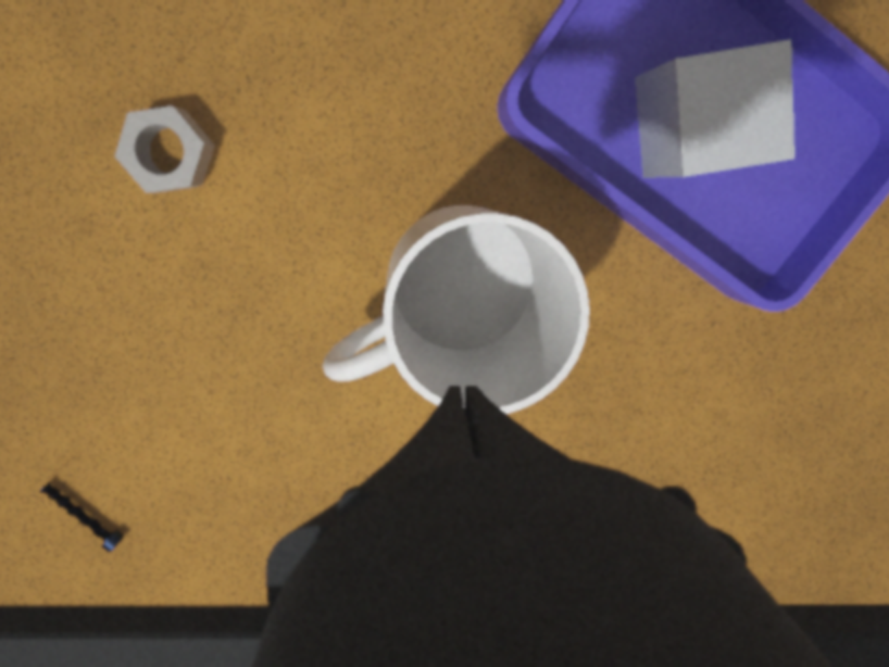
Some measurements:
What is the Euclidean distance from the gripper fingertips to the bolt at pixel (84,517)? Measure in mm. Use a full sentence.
The Euclidean distance from the gripper fingertips to the bolt at pixel (84,517) is 314 mm.
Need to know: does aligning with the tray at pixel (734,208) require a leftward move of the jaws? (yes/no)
no
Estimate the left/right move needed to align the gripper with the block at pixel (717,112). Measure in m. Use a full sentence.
Taken left-right from the claw, the block at pixel (717,112) is located 0.12 m to the right.
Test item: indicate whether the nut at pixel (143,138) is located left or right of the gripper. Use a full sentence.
The nut at pixel (143,138) is positioned to the gripper's left.
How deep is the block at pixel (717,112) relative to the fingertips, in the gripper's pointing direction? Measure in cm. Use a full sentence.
Counting only the direction the gripper points, the block at pixel (717,112) is ahead of the jaw tips by 16 cm.
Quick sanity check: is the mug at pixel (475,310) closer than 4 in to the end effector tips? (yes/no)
no
